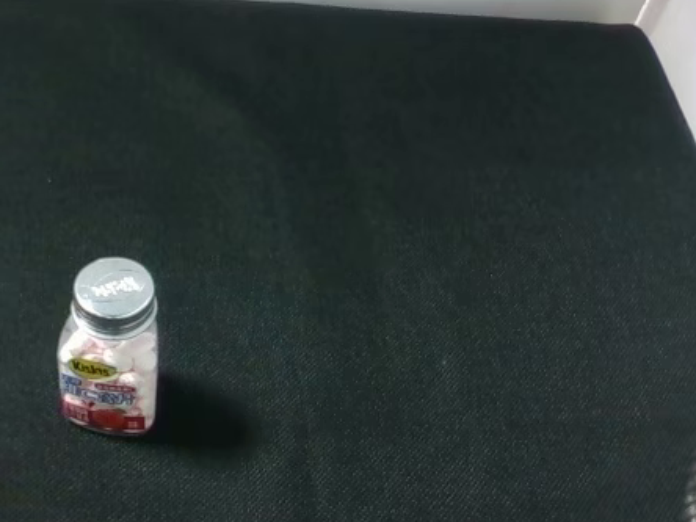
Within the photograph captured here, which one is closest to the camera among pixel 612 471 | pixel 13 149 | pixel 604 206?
pixel 612 471

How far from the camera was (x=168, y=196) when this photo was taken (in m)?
0.514

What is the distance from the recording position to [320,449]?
427 millimetres

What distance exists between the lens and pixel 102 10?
2.024 feet

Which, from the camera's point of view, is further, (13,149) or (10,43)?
(10,43)

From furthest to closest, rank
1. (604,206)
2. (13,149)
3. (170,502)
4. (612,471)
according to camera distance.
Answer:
(604,206)
(13,149)
(612,471)
(170,502)

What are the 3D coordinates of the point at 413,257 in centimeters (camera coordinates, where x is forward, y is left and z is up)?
(51.8, -3.5, 0.2)

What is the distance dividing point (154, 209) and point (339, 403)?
151 mm

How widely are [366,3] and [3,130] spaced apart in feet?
0.920

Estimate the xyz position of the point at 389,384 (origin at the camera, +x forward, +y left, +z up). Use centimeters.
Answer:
(45.8, -2.0, -6.0)

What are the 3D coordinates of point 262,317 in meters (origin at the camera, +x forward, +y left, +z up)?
(0.471, 0.043, -0.028)

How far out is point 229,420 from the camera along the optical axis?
1.403 feet

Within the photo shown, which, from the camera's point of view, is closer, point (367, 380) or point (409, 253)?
point (367, 380)

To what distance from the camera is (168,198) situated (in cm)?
51.4

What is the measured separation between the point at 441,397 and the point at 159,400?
0.441 ft

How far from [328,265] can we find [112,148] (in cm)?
14.4

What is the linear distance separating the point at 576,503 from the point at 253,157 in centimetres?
25.7

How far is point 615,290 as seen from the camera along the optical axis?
20.82 inches

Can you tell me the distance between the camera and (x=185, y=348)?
45.0 cm

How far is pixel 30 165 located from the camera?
0.511 m

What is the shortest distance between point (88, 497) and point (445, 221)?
0.832 feet

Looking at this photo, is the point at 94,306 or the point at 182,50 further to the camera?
the point at 182,50

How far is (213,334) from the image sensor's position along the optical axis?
1.502ft
